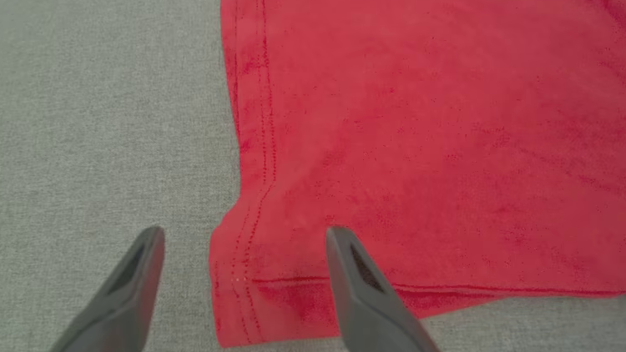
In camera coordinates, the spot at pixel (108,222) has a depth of 7 in.
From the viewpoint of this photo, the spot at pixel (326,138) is 8 in away.
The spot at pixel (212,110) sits 8 in from the camera.
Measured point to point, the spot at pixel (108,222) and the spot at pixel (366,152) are 5 in apart.
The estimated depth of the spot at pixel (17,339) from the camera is 6 in.
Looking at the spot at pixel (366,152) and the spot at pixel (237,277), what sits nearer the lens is the spot at pixel (237,277).
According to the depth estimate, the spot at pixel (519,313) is 7 in from the camera.
